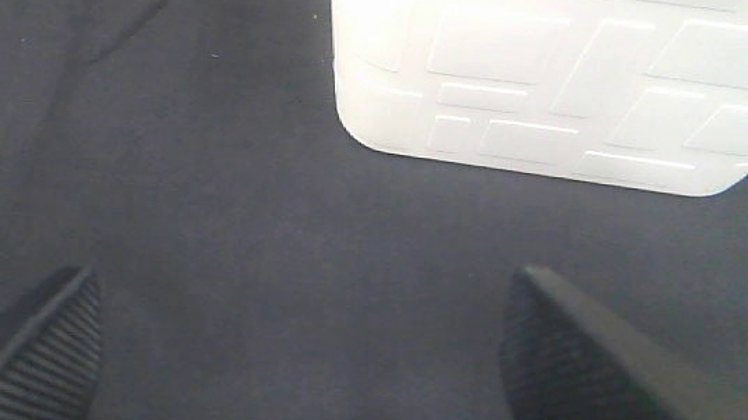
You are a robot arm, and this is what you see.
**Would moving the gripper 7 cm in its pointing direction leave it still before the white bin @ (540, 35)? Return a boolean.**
True

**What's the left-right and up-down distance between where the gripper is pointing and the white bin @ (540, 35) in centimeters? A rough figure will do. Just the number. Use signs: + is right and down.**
(9, -1)

